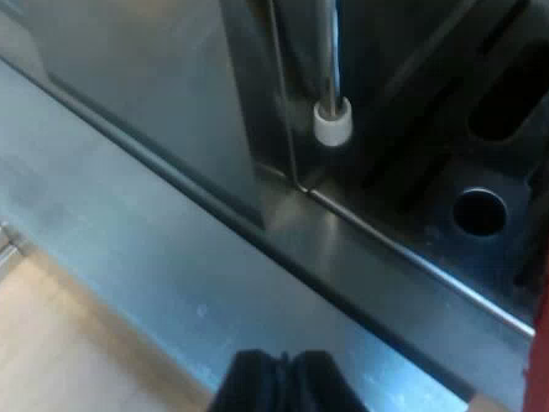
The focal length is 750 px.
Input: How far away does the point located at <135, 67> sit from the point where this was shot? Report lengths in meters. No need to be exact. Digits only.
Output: 0.25
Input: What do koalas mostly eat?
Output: Koalas mostly eat eucalyptus leaves.
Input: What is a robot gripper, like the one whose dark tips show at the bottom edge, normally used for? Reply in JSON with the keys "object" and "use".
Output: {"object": "robot gripper", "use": "grasping and holding objects"}
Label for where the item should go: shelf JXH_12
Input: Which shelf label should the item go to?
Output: Shelf JXH_12
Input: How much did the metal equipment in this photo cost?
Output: Can't tell from the photo.
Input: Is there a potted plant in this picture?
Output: No, there isn't.
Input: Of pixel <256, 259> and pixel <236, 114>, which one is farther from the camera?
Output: pixel <256, 259>
